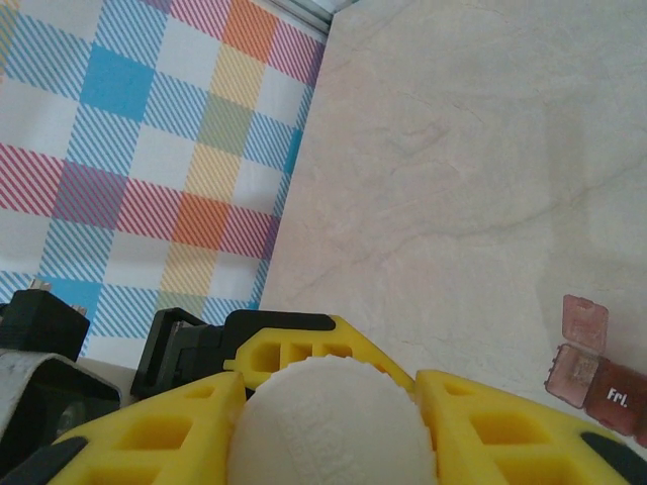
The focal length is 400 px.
Please tell me the depth of the ribbed white cap at (334, 440) as seen from the camera. (in cm) Tell me briefly. Roughly 7.6 cm.
